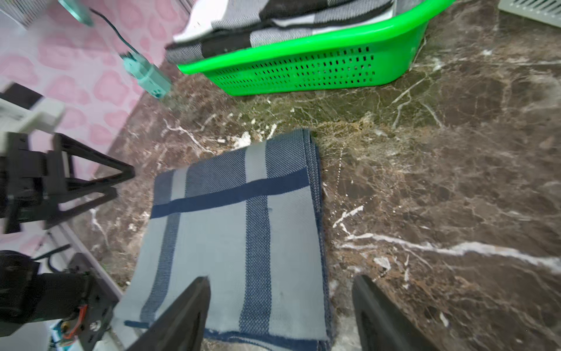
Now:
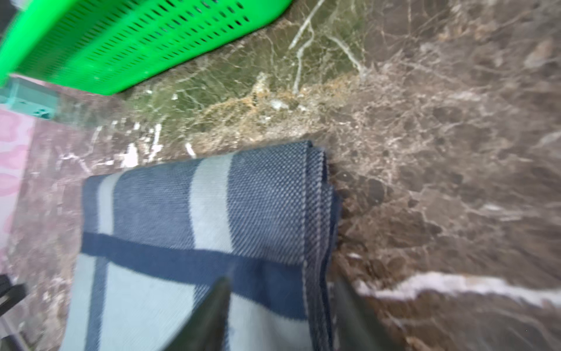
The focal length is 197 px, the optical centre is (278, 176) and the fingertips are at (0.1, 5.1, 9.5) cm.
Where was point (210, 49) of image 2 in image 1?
[330, 88]
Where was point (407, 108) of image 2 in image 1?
[468, 152]
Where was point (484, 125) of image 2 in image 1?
[514, 170]
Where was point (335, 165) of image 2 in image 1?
[417, 175]
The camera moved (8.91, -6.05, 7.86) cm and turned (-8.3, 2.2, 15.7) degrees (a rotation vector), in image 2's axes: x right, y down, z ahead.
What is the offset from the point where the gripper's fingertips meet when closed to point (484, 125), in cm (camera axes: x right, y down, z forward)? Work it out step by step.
In image 1: (514, 170)
Lens distortion: small
Without the rotation = (514, 170) rotated by (8.3, -2.2, -15.7) degrees = (491, 80)
Disparity in y = 80 − 125 = -45 px
Pixels from centre = 80 − 176 = -96 px
Depth = (focal length × move down − pixels from centre × move ahead) / disparity = (197 × (-6.05) − (-96) × 7.86) / (-45) = (-1191.85 − (-754.56)) / (-45) = -437.29 / (-45) = 9.7 cm
Right of the camera = (x − centre x) × depth / focal length = (484 − 278) × 9.7 / 197 = 10.1 cm
Down from the camera = (y − centre y) × depth / focal length = (125 − 176) × 9.7 / 197 = -2.5 cm
From the fingertips = (right, down, depth) − fingertips = (10.1, -2.5, 9.7) − (0.1, 5.1, 9.5) = (10.0, -7.6, 0.2) cm
Between the fingers? no
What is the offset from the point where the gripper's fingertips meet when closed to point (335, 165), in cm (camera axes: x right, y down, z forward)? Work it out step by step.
In image 1: (417, 175)
Lens distortion: small
Without the rotation = (417, 175) rotated by (8.3, -2.2, -15.7) degrees = (400, 110)
Disparity in x = 400 − 335 = 65 px
Pixels from centre = 400 − 278 = 122 px
Depth = (focal length × move right − pixels from centre × move ahead) / disparity = (197 × 8.91 − 122 × 7.86) / 65 = (1755.27 − 958.92) / 65 = 796.35 / 65 = 12.3 cm
Right of the camera = (x − centre x) × depth / focal length = (335 − 278) × 12.3 / 197 = 3.6 cm
Down from the camera = (y − centre y) × depth / focal length = (165 − 176) × 12.3 / 197 = -0.7 cm
From the fingertips = (right, down, depth) − fingertips = (3.6, -0.7, 12.3) − (0.1, 5.1, 9.5) = (3.5, -5.8, 2.8) cm
Between the fingers? no
